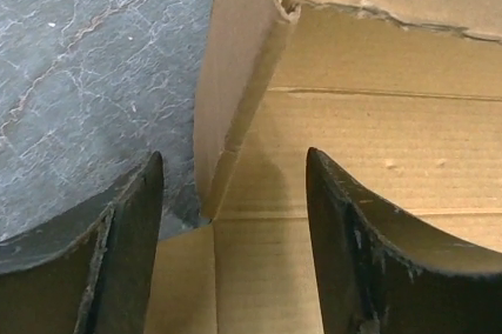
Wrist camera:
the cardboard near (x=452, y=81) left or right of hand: right
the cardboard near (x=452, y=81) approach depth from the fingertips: 0.041 meters
